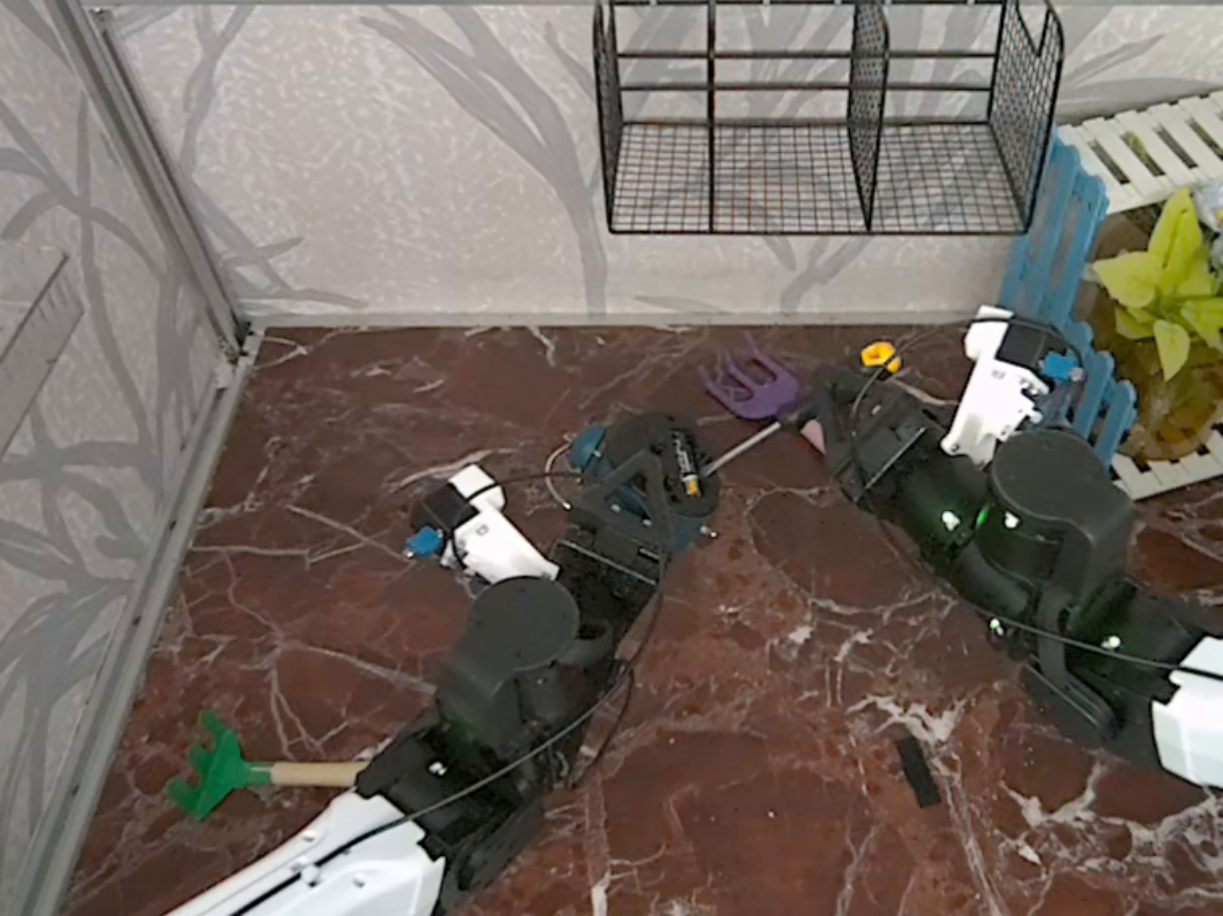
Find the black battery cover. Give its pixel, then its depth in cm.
(917, 773), 93.1 cm
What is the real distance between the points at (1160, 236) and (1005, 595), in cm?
40.5
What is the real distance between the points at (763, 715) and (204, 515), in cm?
55.0
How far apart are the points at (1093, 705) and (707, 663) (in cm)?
45.1
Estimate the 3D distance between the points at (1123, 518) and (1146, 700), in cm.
8.8
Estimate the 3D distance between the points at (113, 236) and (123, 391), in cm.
14.0
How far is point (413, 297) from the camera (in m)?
1.252
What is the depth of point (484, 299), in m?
1.254
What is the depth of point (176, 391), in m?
1.188
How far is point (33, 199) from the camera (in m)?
0.951
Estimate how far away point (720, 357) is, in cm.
120.1
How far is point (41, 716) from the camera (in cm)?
95.4
